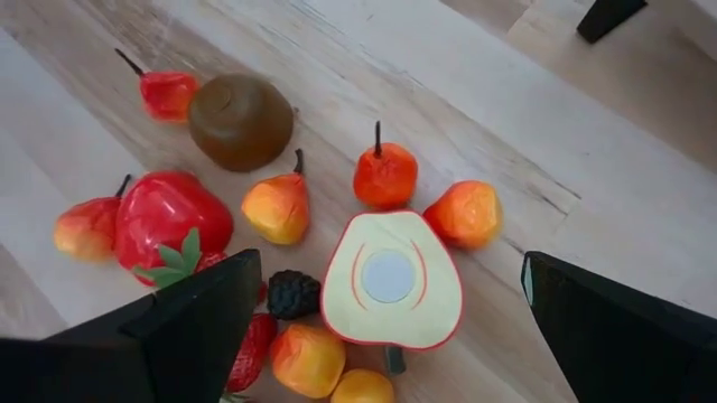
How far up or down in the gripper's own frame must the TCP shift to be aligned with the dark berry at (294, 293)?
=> 38 millimetres down
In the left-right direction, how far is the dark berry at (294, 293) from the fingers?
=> 39 millimetres left
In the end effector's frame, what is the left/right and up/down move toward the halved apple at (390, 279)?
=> 2 millimetres right and 24 millimetres down
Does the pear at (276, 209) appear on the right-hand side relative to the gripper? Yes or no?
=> no
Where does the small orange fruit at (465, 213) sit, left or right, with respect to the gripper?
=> right
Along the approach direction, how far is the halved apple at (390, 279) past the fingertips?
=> 30 millimetres
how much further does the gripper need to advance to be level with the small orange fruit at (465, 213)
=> 39 millimetres
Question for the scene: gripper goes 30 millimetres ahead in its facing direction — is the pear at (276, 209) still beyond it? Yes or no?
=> yes
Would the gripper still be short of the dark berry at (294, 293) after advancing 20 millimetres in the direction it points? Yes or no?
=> yes
